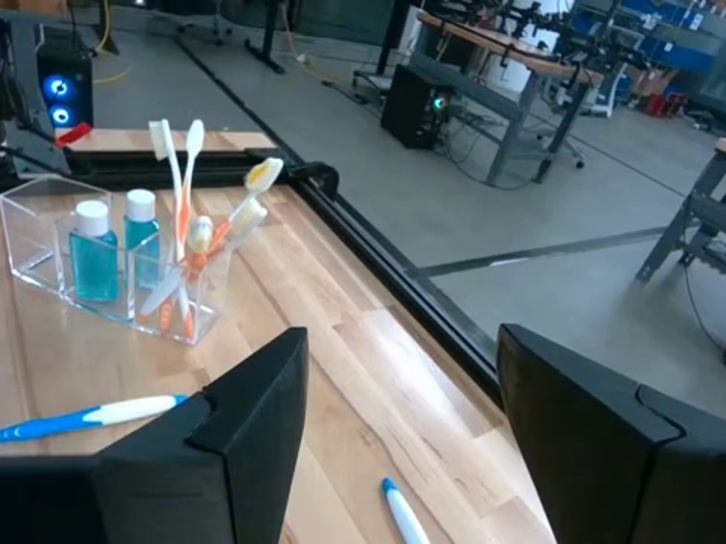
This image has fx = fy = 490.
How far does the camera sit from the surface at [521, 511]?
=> roughly 37.0 centimetres
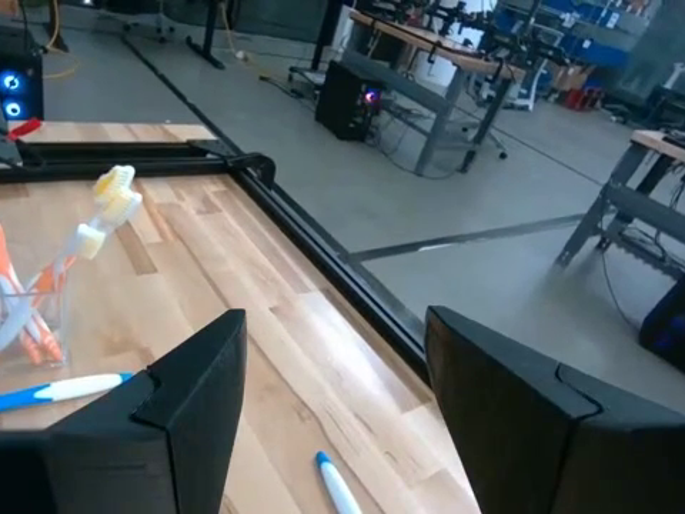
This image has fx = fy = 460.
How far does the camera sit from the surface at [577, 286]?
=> roughly 274.0 centimetres
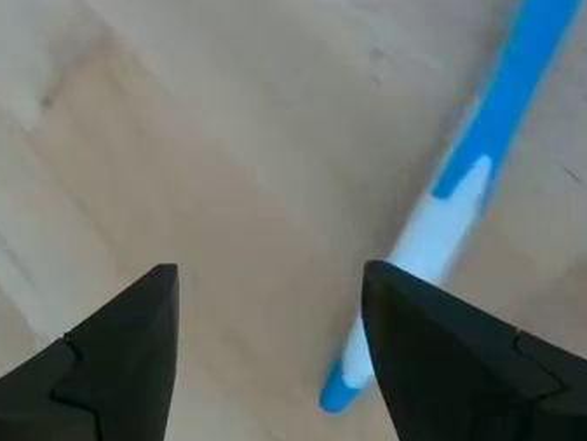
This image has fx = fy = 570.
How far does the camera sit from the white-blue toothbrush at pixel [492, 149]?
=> roughly 12.0 centimetres
